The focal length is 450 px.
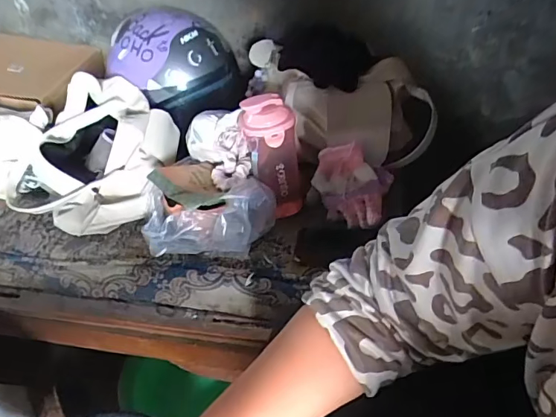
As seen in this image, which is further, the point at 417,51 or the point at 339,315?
the point at 417,51

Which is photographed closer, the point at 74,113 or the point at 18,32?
the point at 74,113

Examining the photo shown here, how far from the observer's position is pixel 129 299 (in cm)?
68.0

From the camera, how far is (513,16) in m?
0.858

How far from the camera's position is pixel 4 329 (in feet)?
2.395

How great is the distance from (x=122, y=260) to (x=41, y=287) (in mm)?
149

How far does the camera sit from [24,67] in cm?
91.7

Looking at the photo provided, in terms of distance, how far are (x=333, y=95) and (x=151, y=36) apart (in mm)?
325

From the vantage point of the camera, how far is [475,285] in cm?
29.1

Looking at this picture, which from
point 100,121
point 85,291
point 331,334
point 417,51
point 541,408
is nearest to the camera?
point 541,408

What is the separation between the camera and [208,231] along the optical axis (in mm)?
650

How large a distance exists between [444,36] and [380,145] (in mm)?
276

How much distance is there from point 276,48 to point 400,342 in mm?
630

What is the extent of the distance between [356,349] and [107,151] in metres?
0.543

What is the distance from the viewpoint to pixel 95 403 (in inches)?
38.07

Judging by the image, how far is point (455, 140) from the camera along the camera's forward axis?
987 millimetres

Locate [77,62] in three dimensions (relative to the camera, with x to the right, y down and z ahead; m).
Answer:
(-0.421, -0.307, 0.934)

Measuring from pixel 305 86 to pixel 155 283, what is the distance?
0.393 meters

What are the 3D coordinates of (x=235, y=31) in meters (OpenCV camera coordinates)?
(-0.088, -0.363, 0.930)

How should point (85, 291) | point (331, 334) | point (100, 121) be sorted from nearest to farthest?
point (331, 334) → point (85, 291) → point (100, 121)

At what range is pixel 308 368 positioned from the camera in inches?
14.25

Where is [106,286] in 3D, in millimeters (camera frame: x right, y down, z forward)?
(-261, 118, 678)
